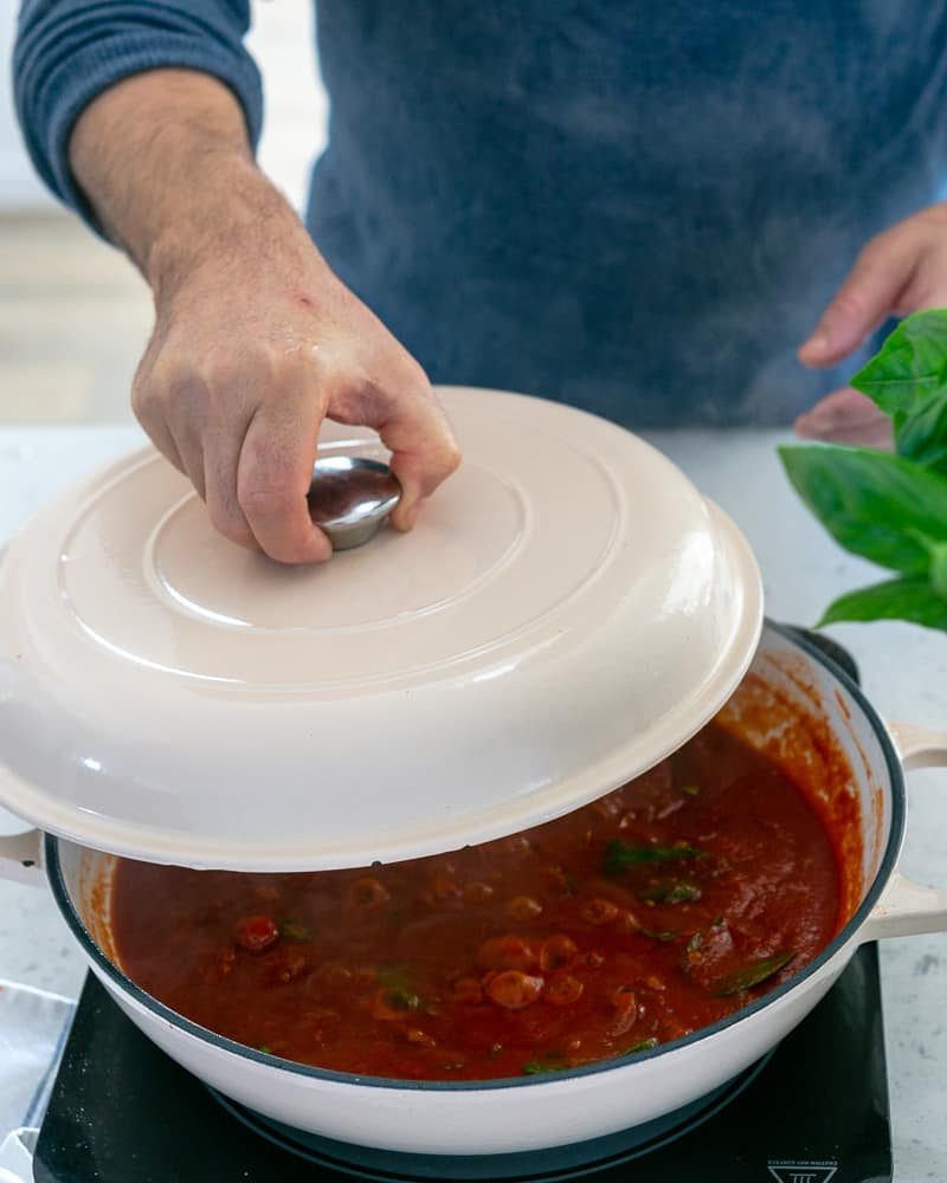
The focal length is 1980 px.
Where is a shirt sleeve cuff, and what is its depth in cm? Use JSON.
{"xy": [109, 72], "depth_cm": 89.2}
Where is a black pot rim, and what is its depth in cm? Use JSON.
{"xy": [561, 1074], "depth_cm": 59.9}
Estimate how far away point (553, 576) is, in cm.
65.7
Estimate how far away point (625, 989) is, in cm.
68.7
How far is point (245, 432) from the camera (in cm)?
67.1
